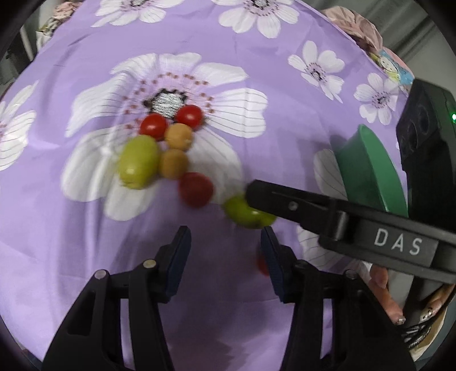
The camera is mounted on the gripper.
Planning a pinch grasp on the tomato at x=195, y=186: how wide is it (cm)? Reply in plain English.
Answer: The span of the tomato at x=195, y=186 from edge to edge is 2.7 centimeters.
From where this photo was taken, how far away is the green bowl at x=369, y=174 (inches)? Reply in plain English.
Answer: The range from the camera to the green bowl at x=369, y=174 is 5.8 inches.
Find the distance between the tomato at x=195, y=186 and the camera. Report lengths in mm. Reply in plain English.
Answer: From where the picture was taken, the tomato at x=195, y=186 is about 129 millimeters away.
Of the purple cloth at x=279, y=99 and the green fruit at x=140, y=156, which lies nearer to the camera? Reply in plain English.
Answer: Between the purple cloth at x=279, y=99 and the green fruit at x=140, y=156, the one closer to the camera is the green fruit.
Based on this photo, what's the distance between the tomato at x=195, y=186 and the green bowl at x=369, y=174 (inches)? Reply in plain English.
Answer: As the crow flies, the tomato at x=195, y=186 to the green bowl at x=369, y=174 is 7.2 inches.
